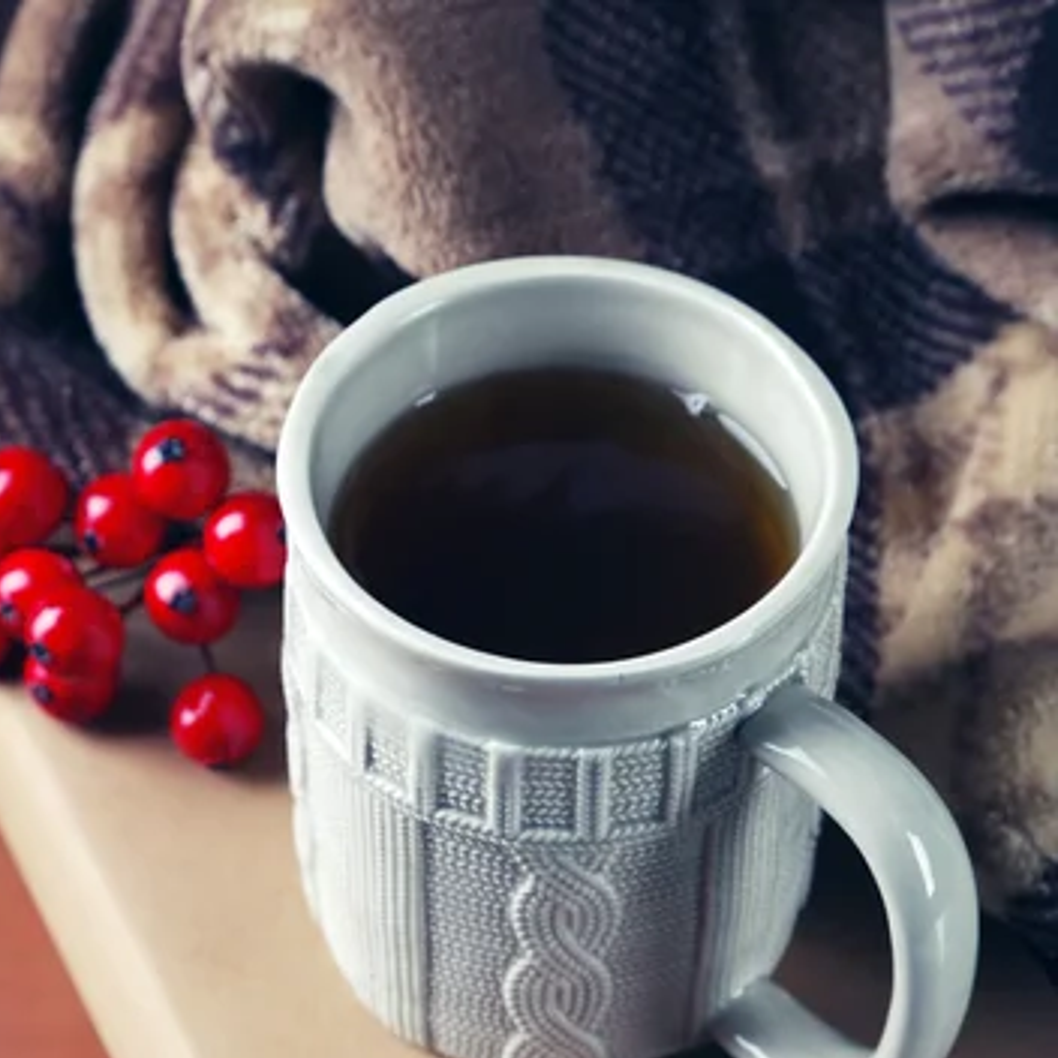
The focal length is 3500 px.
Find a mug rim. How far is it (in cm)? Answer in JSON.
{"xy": [542, 275], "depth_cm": 57.0}
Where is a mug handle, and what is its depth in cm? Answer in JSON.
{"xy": [909, 903], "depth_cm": 52.7}
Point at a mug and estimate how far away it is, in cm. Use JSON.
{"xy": [614, 767], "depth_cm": 53.0}
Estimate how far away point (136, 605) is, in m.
0.660
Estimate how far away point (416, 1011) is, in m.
0.597
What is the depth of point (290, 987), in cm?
62.0
